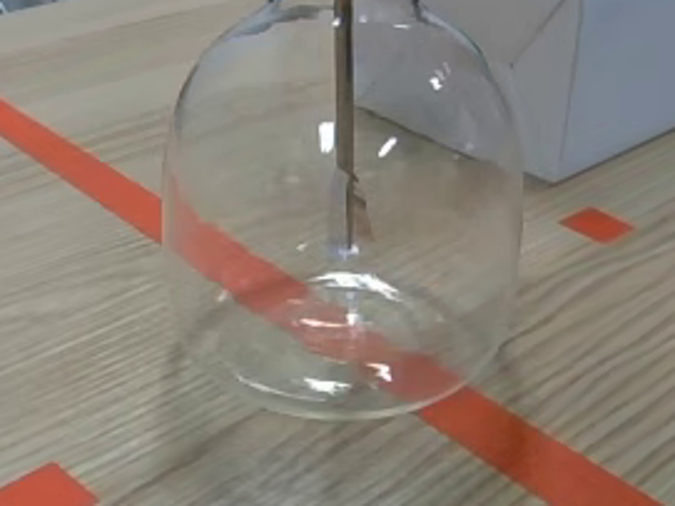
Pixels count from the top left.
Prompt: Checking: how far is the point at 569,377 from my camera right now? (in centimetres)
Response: Maybe 27.6 centimetres.

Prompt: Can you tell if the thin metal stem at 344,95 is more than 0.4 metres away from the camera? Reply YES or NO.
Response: NO

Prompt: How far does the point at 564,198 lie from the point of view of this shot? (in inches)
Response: The point at 564,198 sits about 14.7 inches away.

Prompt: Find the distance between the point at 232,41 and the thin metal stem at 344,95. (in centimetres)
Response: Just about 3.7 centimetres.

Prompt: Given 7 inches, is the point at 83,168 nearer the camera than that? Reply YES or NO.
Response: NO

